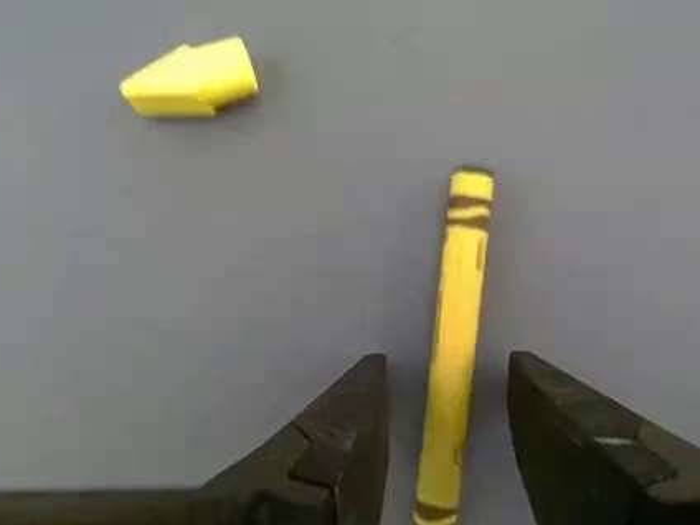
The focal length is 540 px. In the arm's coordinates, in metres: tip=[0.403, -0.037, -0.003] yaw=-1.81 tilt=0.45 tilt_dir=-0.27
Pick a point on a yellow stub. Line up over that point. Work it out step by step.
Yellow stub: pixel (190, 78)
Spot straight below the gripper: (447, 386)
Error right in the picture ~ -0.051 m
Error up in the picture ~ 0.060 m
Picture right, in the arm's axes = (cos(yaw), sin(yaw)) = (cos(-1.81), sin(-1.81)) = (-0.237, -0.972)
Picture up, in the arm's axes = (-sin(yaw), cos(yaw)) = (0.972, -0.237)
Move = error right * picture right + error up * picture up = -0.051 * (-0.237, -0.972) + 0.060 * (0.972, -0.237) = (0.070, 0.035) m
Target = tip + move = (0.403, -0.037) + (0.070, 0.035) = (0.473, -0.002) m
Distance to move = sqrt(0.070**2 + 0.035**2) = 0.078 m
Lined up already (within 0.02 m)? 0.078 >= 0.02, so no
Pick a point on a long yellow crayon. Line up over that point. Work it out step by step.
Long yellow crayon: pixel (461, 281)
Spot straight below the gripper: (447, 386)
Error right in the picture ~ 0.002 m
Error up in the picture ~ 0.021 m
Picture right, in the arm's axes = (cos(yaw), sin(yaw)) = (cos(-1.81), sin(-1.81)) = (-0.237, -0.972)
Picture up, in the arm's axes = (-sin(yaw), cos(yaw)) = (0.972, -0.237)
Move = error right * picture right + error up * picture up = 0.002 * (-0.237, -0.972) + 0.021 * (0.972, -0.237) = (0.020, -0.007) m
Target = tip + move = (0.403, -0.037) + (0.020, -0.007) = (0.423, -0.044) m
Distance to move = sqrt(0.020**2 + (-0.007)**2) = 0.021 m
Lined up already (within 0.02 m)? 0.021 >= 0.02, so no
